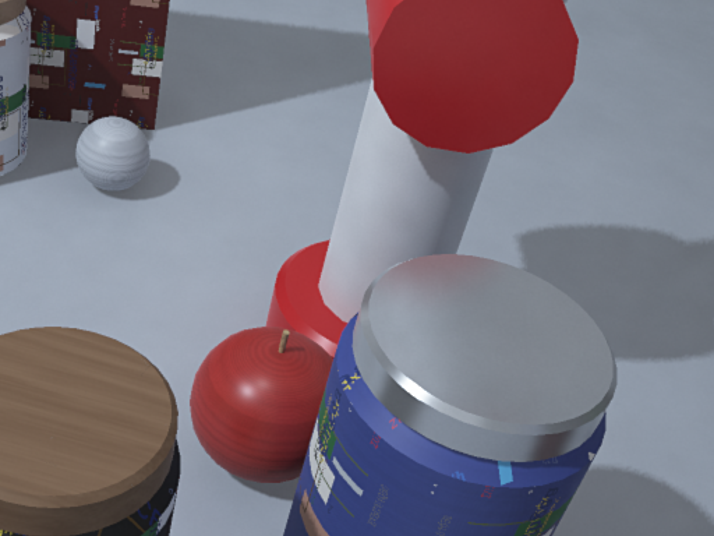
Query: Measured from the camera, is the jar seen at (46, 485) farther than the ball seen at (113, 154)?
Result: no
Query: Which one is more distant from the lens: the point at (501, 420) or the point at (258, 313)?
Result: the point at (258, 313)
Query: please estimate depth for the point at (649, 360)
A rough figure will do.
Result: 56 centimeters
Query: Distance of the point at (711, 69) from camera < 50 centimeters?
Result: no
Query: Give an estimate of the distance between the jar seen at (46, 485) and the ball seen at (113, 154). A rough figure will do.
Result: 33 centimeters
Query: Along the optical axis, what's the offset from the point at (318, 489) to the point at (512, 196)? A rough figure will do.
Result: 33 centimeters
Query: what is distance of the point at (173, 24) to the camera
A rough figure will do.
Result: 75 centimeters
